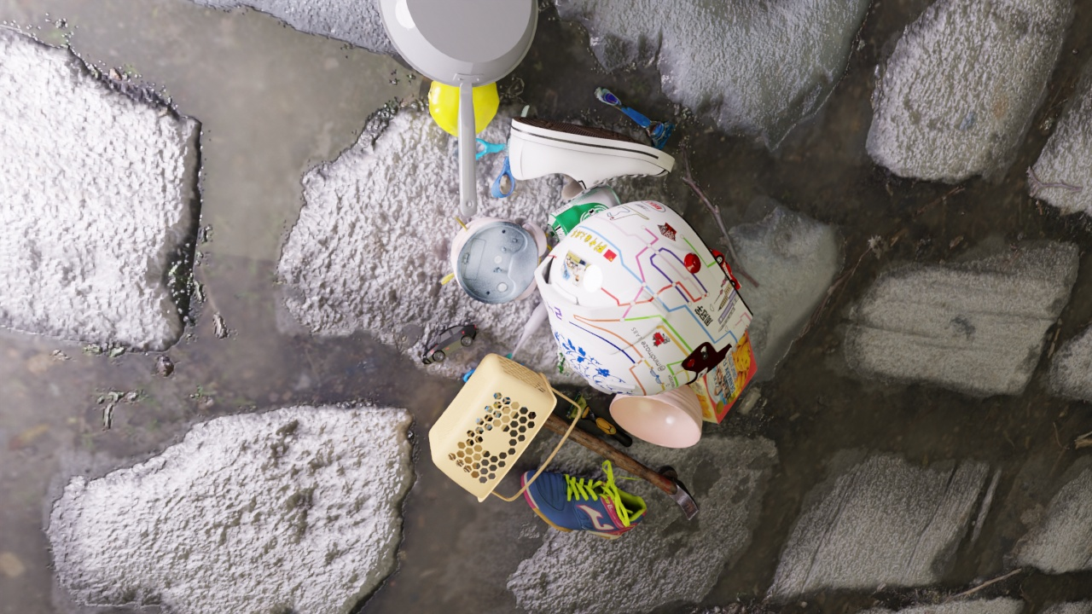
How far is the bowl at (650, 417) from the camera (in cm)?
124.7
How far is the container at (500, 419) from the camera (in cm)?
113.0
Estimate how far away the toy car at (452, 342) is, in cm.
110.3
